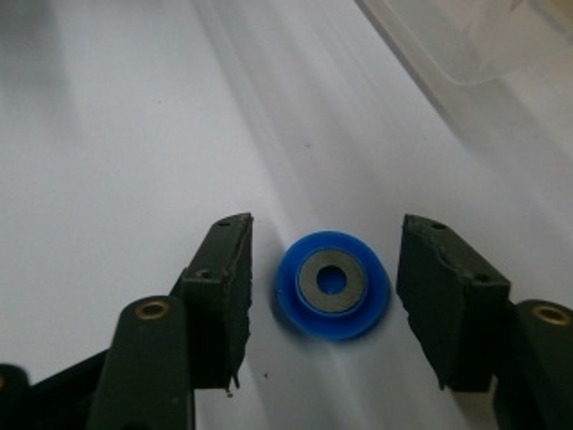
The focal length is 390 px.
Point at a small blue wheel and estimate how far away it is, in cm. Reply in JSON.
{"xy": [332, 291], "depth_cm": 10.3}
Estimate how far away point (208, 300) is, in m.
0.067
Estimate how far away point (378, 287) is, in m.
0.103
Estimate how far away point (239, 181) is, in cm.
12.5
